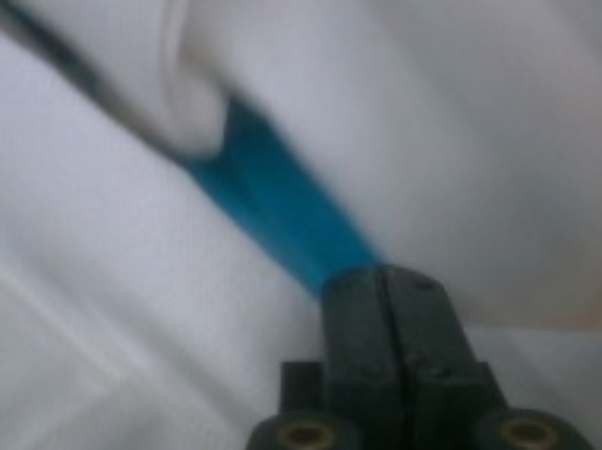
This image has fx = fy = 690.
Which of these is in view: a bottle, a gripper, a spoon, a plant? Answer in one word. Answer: Gripper
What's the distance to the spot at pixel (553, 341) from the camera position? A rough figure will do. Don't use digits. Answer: seven inches
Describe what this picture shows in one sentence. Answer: A black gripper is at the end of a blue strip that lies among white, fabric-like material.
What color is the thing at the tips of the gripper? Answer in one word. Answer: Blue
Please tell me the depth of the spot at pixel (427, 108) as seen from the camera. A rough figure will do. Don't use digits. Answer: seven inches
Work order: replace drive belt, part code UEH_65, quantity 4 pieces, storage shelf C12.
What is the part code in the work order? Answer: UEH_65
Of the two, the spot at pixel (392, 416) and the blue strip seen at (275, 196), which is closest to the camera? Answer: the spot at pixel (392, 416)
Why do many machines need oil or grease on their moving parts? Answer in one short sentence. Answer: It reduces friction and wear between the parts.
